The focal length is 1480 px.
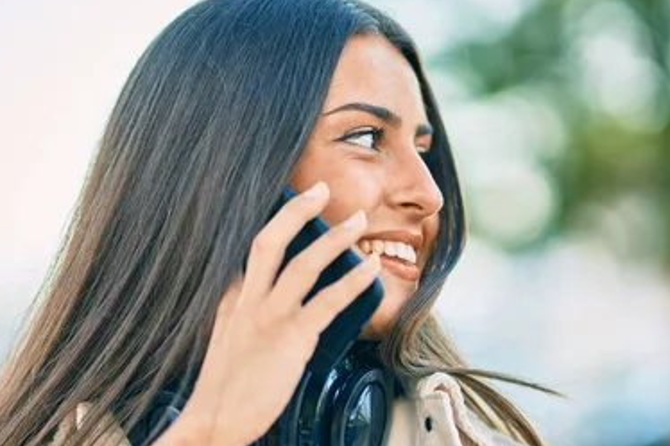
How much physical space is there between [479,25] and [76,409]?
51.4 feet

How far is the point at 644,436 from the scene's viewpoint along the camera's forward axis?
65.4ft

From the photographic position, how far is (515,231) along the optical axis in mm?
18258

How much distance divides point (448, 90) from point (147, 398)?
15307mm

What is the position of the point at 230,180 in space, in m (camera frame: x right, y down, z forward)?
(-0.16, -0.06, 2.23)

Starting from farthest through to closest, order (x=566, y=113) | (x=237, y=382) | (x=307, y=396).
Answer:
(x=566, y=113)
(x=307, y=396)
(x=237, y=382)

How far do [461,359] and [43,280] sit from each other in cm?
73

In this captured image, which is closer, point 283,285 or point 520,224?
point 283,285

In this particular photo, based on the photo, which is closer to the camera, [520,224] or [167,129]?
[167,129]

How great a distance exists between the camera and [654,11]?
17.7 meters

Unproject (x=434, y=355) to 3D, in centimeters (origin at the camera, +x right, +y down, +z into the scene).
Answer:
(17, 22, 250)

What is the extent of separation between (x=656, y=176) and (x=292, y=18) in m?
16.6

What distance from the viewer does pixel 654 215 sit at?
61.8 ft

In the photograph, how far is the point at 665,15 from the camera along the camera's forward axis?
697 inches

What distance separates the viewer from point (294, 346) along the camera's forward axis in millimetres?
1854

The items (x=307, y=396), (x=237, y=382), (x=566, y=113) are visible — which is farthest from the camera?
(x=566, y=113)

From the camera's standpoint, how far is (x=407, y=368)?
239cm

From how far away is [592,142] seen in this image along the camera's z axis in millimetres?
18181

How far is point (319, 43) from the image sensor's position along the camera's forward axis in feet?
7.63

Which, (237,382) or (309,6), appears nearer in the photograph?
(237,382)

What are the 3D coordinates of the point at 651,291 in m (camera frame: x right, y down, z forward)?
(4.27, 0.92, 19.91)

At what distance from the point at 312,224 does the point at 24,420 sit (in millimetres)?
566

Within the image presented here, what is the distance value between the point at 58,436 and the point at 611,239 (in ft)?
56.8
